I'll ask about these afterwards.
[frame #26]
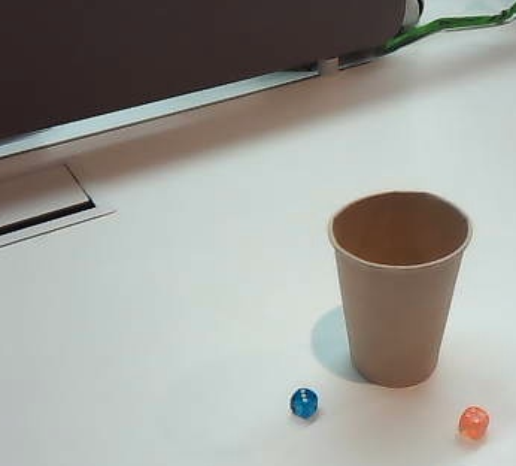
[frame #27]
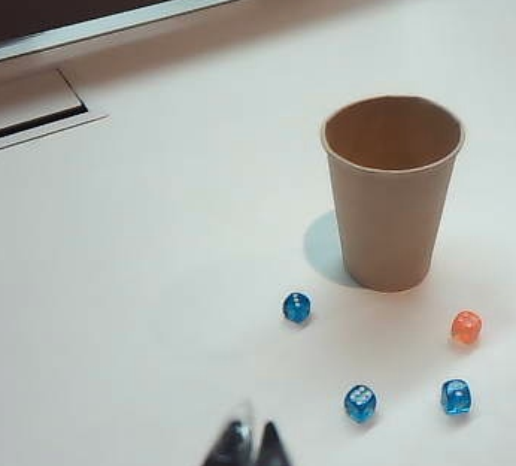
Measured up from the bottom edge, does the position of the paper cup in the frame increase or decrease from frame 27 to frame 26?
Decrease.

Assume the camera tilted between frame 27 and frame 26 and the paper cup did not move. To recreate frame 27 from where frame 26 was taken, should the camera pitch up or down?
Down.

